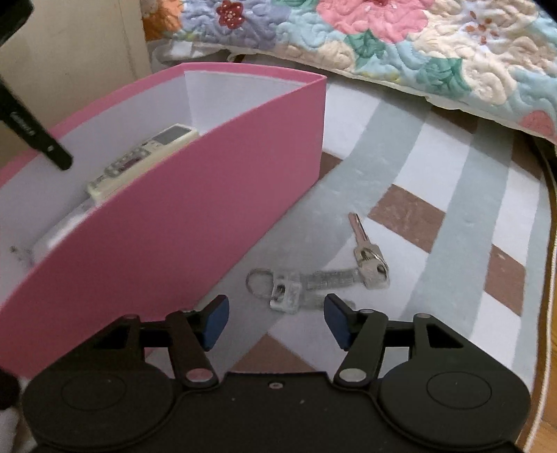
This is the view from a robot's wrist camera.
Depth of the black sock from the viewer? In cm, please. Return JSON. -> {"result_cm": null}
what is distance of the point at x=358, y=210 to the camera
In cm, please. Return JSON. -> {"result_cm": 23.2}
Tell me the distance between the floral quilt located at x=382, y=38 and the point at x=154, y=222. In cm, please. Return JSON. -> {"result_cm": 30.6}
Find the keychain. Give the pixel, then the depth in cm. Return JSON. -> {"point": [314, 275], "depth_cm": 19.1}
Give the depth of the point at x=491, y=273 relative to the camera. In cm, please. Return JSON. -> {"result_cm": 18.3}
